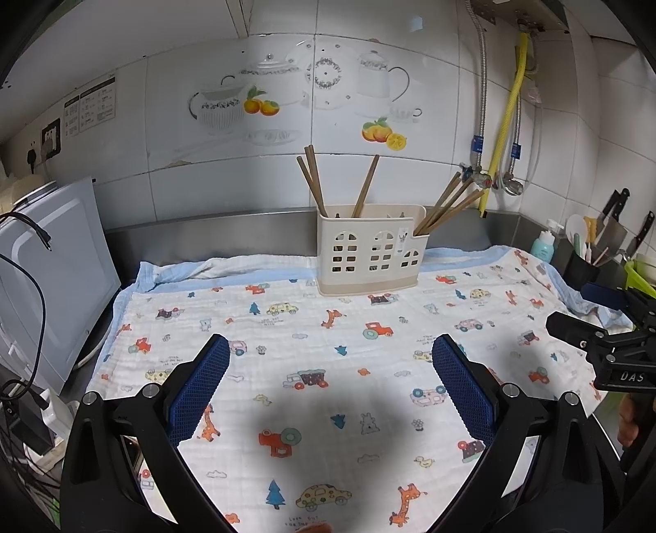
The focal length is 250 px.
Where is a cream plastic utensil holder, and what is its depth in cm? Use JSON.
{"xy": [372, 254], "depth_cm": 40.6}
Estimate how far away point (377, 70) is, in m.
0.380
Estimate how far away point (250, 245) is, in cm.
48.1
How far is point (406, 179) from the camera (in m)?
0.514
